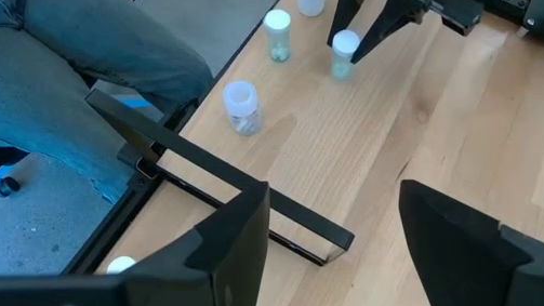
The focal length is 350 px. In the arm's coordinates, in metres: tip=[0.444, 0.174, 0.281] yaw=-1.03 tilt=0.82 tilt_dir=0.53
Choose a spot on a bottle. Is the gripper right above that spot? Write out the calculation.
Bottle: at (278, 18)
Spot straight below the gripper: (316, 275)
Offset right in the image ~ -0.040 m
Offset up in the image ~ 0.240 m
Image right, in the arm's axes = (cos(yaw), sin(yaw)) = (cos(-1.03), sin(-1.03)) = (0.515, -0.857)
Image up, in the arm's axes = (-sin(yaw), cos(yaw)) = (0.857, 0.515)
Move = offset right * image right + offset up * image up = -0.040 * (0.515, -0.857) + 0.240 * (0.857, 0.515) = (0.185, 0.158) m
Goal = tip + move = (0.444, 0.174) + (0.185, 0.158) = (0.629, 0.332) m
Distance to move = sqrt(0.185**2 + 0.158**2) = 0.243 m
Lined up (within 0.02 m)? 0.243 >= 0.02, so no
